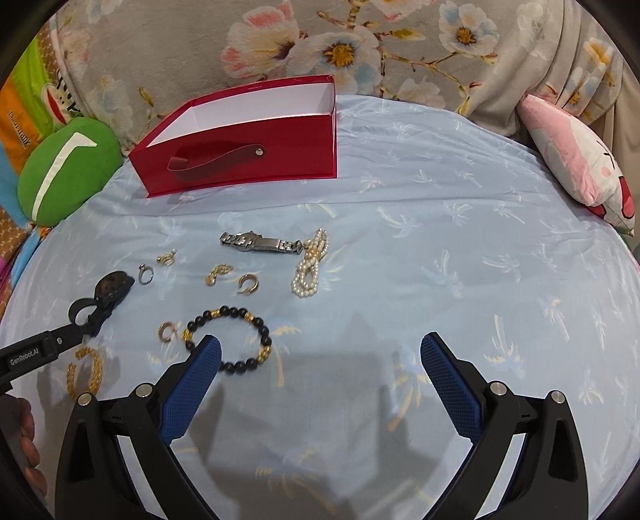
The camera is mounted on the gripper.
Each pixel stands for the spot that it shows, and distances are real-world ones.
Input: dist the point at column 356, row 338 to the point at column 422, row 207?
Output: 18.4 centimeters
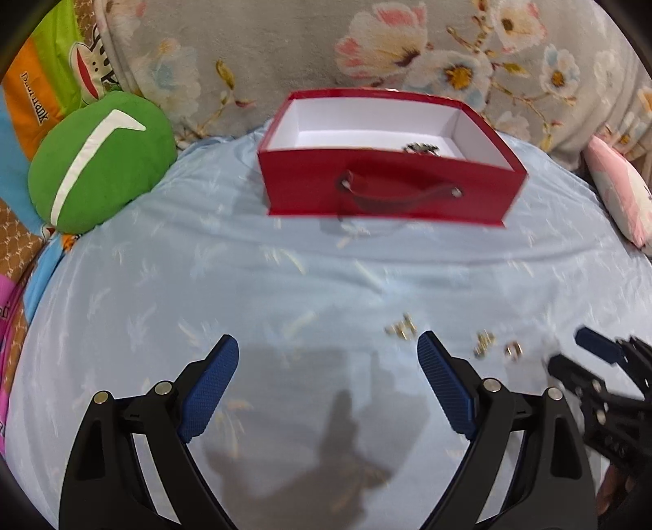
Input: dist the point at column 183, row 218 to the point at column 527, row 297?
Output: 44.5 centimeters
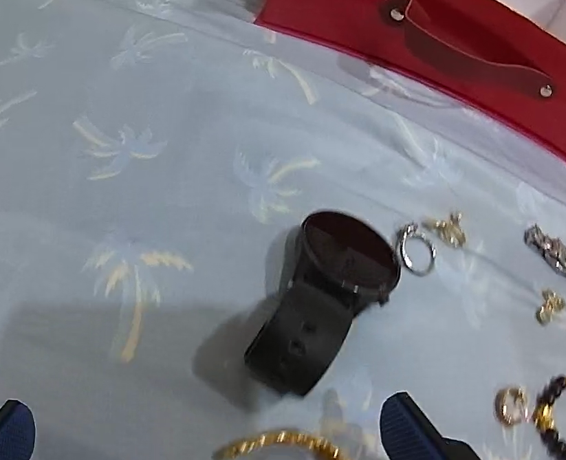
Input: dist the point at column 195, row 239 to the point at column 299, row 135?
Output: 8.8 centimeters
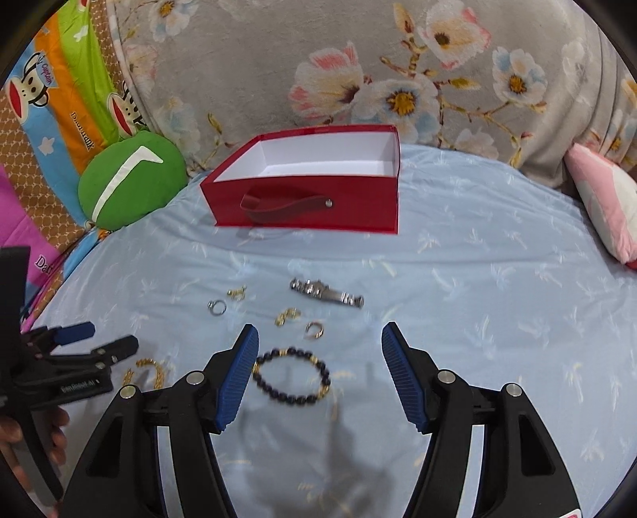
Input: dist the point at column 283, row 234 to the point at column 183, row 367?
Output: 24.4 centimeters
